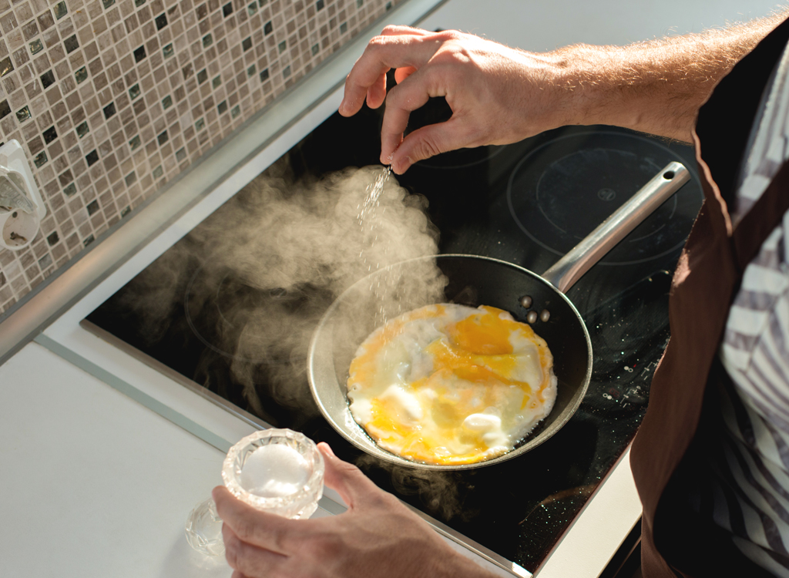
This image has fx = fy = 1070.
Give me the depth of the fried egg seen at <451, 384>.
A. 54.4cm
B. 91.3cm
B.
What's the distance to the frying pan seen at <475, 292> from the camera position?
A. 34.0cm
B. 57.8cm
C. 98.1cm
C.
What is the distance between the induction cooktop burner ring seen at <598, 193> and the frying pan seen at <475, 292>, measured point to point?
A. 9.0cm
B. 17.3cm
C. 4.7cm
B.
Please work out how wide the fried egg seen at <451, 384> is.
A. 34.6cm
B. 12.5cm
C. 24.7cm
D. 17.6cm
D.
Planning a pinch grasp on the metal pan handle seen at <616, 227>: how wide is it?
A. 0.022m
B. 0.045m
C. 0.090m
A.
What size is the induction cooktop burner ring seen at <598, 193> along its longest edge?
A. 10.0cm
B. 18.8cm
B.
